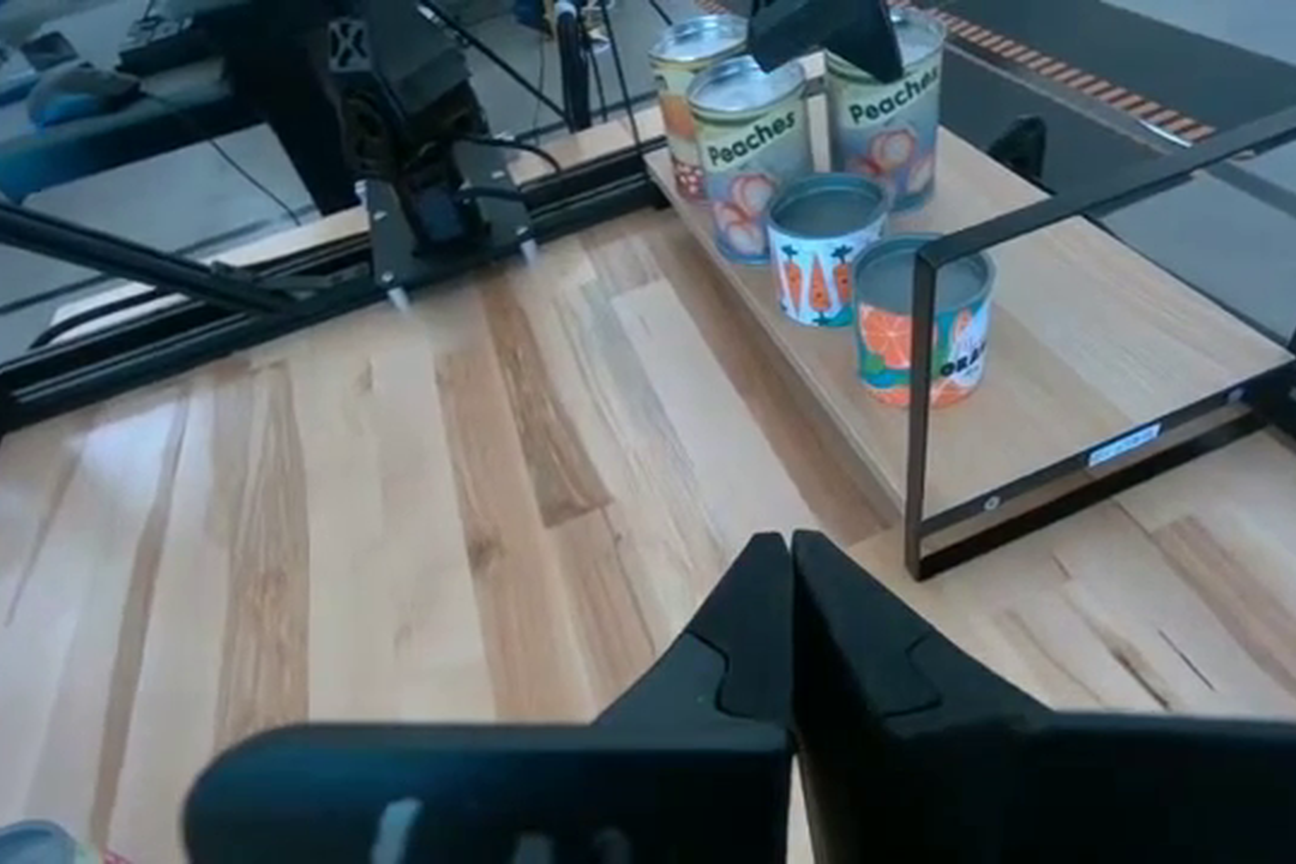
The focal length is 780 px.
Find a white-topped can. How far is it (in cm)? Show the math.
Position in the image: (882, 116)
Edges: (828, 104), (938, 111)
Apparent size = √((938 − 828)² + (111 − 104)²) = 110 px
Real size ≈ 6.3 cm
Depth = focal length × real size ÷ apparent size = 780 × 6.3 ÷ 110 = 44.7 cm
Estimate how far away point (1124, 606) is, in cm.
33.5
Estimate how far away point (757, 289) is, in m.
0.462
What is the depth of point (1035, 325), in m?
0.401
